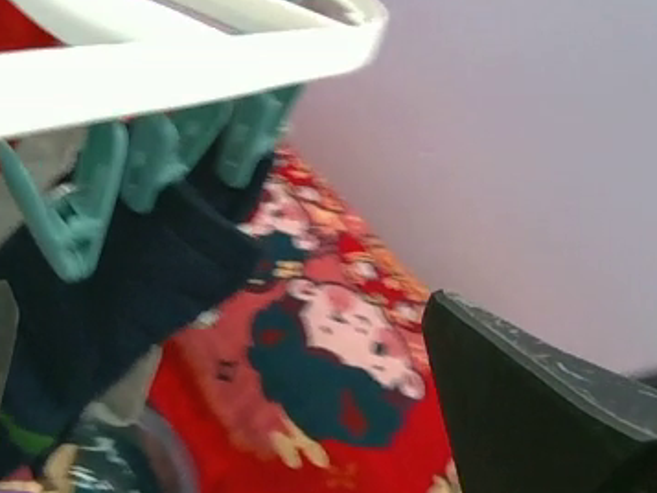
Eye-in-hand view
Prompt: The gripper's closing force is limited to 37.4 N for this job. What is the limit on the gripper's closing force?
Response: The gripper's closing force is limited to 37.4 N.

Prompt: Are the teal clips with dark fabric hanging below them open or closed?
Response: Closed

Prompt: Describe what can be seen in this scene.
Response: A white plastic frame with teal clips is at the top left, with dark and grey fabric hanging below it. Behind it is a bright red cloth printed with cartoon figures, next to a plain pale surface. A dark gripper finger comes in from the lower right.

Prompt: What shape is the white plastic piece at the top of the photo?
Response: It is a long bar with a rounded corner at its right end.

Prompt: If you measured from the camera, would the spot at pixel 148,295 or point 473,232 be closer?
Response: spot at pixel 148,295

